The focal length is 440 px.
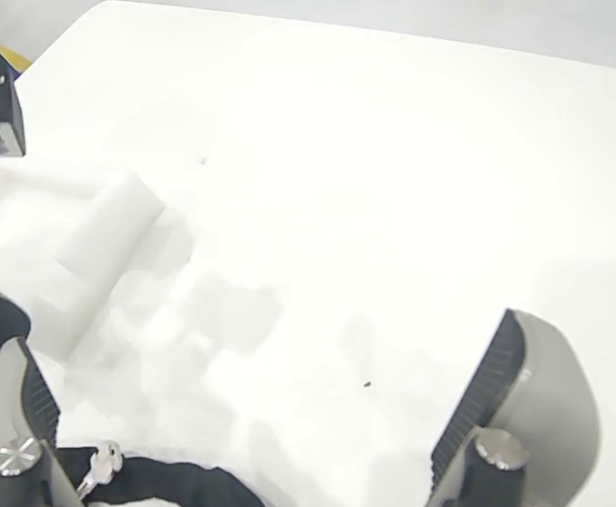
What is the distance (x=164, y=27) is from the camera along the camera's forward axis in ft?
1.812

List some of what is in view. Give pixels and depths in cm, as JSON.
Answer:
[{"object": "white foam block", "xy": [103, 240], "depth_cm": 32.3}, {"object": "lock", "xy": [227, 502], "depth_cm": 20.6}, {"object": "key", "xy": [103, 465], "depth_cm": 23.0}]

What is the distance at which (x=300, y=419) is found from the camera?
23.5 centimetres

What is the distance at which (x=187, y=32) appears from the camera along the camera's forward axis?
0.524 m

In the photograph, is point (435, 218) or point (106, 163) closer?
point (435, 218)

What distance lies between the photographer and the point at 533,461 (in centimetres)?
8.6

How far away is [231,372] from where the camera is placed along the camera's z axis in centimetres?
26.3

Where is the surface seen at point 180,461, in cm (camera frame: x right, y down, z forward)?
(-7.3, 12.2, 23.8)

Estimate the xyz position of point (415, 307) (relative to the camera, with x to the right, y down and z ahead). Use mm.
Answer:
(60, 30, 255)

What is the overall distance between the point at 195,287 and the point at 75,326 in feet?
0.355

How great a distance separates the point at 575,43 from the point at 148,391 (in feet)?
4.748

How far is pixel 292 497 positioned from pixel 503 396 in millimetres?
163

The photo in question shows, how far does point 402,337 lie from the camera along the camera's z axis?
0.247m

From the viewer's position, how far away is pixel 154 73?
503 mm

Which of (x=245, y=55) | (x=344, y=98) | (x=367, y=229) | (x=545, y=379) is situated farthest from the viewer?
(x=245, y=55)

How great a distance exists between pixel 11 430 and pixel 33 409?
0.033 ft

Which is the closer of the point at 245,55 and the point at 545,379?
the point at 545,379

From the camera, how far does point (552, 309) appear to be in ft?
0.769
